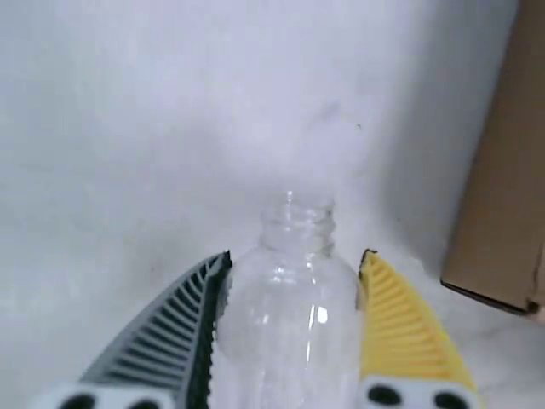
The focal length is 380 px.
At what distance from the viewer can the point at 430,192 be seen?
0.159 m

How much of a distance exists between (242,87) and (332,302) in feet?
0.308

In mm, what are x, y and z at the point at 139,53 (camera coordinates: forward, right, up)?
(156, -54, 62)

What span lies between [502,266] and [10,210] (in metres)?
0.178

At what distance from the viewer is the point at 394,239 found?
0.517 feet

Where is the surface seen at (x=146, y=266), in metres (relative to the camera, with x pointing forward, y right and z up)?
(0.152, -0.050, -0.024)

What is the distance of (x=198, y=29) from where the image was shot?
158 millimetres

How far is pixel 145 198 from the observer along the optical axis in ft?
0.503

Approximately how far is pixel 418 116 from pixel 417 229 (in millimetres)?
47

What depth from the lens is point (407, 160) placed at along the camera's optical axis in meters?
0.160

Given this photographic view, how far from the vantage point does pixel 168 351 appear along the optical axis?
88 mm

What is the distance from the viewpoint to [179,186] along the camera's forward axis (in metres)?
0.154

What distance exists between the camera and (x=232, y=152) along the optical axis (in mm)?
156

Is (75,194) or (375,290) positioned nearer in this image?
(375,290)

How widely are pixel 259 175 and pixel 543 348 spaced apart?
138mm

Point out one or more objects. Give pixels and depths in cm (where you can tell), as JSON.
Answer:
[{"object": "cardboard box", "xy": [502, 170], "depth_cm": 13.6}, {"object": "clear bottle", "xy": [289, 315]}]

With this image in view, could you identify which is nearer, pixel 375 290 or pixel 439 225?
pixel 375 290
